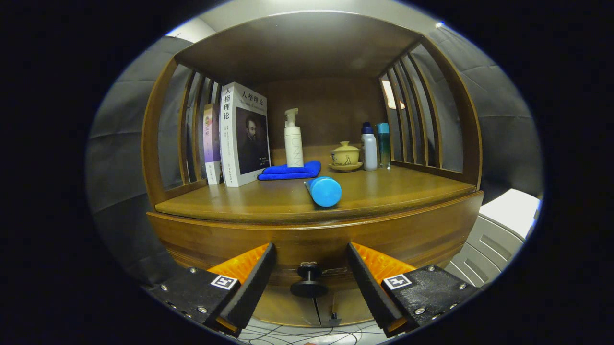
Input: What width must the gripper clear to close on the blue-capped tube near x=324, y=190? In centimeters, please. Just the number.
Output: 3.1
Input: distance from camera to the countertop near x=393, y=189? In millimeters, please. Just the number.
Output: 200
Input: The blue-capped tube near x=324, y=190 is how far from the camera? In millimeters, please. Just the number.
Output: 156
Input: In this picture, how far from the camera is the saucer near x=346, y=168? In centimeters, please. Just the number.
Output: 37.1
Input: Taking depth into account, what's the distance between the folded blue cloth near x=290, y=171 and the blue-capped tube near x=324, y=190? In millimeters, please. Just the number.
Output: 202
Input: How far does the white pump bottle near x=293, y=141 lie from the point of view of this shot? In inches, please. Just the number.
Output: 15.1
